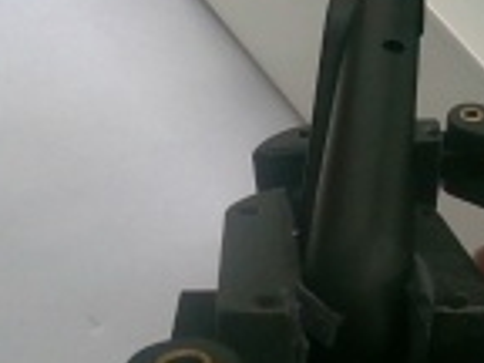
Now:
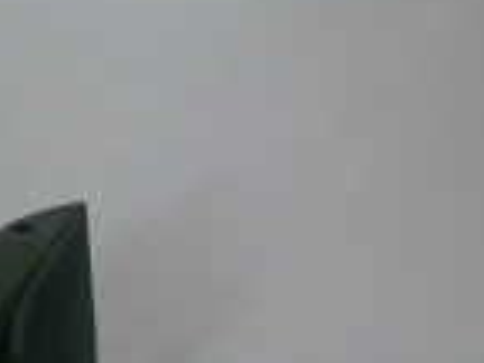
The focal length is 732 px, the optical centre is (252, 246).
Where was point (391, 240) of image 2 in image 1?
out of view
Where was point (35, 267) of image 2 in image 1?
on the gripper
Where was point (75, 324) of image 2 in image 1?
on the gripper
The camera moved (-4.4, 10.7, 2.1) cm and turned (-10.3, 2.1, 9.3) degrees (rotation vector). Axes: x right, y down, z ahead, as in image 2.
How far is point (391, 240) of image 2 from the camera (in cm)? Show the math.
Same point in image 1: out of view, so can't triangulate
Depth ≈ 20.3 cm
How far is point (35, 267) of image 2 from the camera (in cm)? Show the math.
Same point in image 1: it moves with the camera, so can't triangulate
Depth ≈ 8.3 cm
